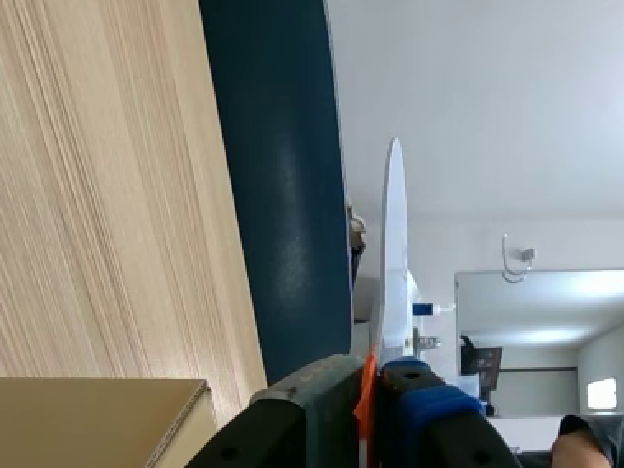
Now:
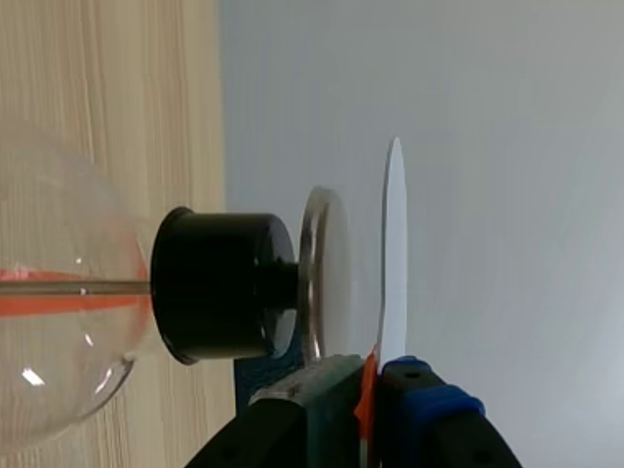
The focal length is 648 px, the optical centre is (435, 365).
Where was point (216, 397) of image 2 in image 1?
[187, 83]
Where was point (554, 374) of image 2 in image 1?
[576, 82]
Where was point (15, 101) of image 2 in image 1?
out of view
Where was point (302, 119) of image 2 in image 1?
out of view
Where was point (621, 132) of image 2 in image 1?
out of view
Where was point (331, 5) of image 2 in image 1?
out of view
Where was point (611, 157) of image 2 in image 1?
out of view
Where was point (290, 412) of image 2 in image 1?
on the gripper
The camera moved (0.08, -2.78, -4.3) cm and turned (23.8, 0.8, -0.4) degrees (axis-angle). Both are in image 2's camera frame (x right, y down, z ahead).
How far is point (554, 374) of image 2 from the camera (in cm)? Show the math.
Match in image 1: (576, 82)
Lens distortion: small
Without the rotation = (576, 82) rotated by (-23.8, -0.8, 0.4) degrees = (556, 369)
Shift in y = 369 − 374 = -5 px, too small to triangulate
Depth by eye ≈ 207.2 cm
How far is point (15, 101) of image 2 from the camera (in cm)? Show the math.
Match in image 1: out of view, so can't triangulate
Depth by eye ≈ 27.4 cm
